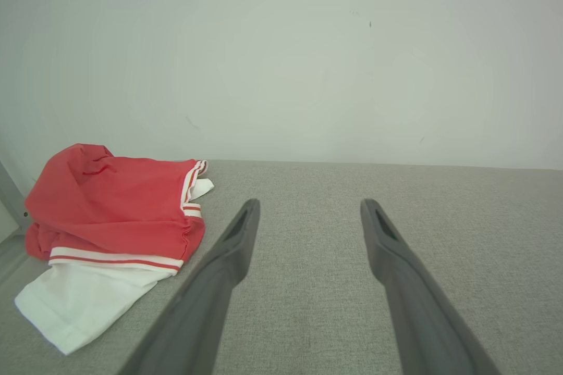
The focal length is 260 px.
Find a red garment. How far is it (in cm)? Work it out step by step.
Pixel: (109, 206)
Opposite edges: (26, 199), (200, 214)
Size in pixels = sqrt((200 - 26)^2 + (214 - 199)^2) = 175 px
Real size: about 19.3 cm
Distance from the camera = focal length * real size / size in pixels = 260 * 19.3 / 175 = 28.7 cm
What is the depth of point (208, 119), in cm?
58.9
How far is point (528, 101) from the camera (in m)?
0.603
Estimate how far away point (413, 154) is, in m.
0.662
